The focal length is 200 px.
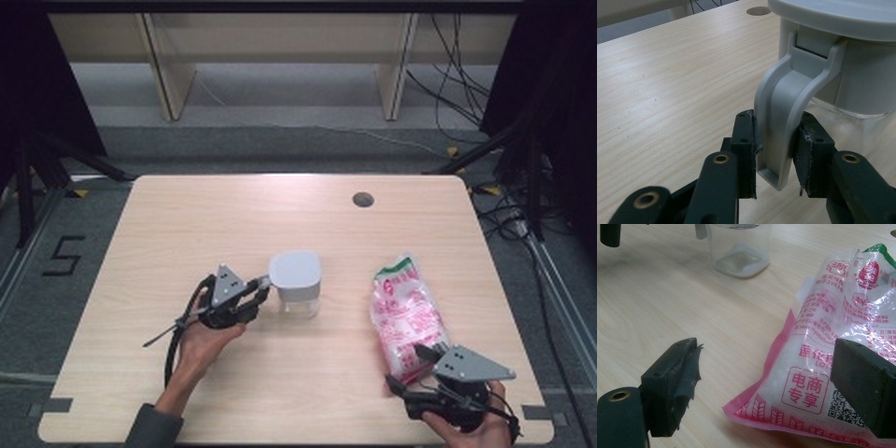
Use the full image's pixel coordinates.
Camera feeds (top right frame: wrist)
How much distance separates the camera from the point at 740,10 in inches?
16.50

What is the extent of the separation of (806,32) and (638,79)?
0.775ft

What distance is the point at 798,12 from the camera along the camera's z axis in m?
0.072

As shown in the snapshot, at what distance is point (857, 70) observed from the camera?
7.6cm

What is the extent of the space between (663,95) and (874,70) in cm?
20.9

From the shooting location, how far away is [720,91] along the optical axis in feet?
0.743

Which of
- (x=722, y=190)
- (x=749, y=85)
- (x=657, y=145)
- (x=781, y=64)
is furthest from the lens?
(x=749, y=85)

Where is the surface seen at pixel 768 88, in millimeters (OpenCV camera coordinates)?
(9, -10, 86)

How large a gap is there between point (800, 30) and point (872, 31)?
0.089ft

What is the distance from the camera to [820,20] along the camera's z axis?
0.224 ft

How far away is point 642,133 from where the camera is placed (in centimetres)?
19.1

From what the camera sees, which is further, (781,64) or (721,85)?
(721,85)

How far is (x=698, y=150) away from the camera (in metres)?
0.172

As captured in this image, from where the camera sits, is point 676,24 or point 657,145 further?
point 676,24

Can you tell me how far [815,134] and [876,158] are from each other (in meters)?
0.108

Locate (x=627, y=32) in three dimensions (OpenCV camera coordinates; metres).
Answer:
(-1.065, -0.717, 1.849)

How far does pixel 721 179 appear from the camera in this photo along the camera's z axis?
61 mm
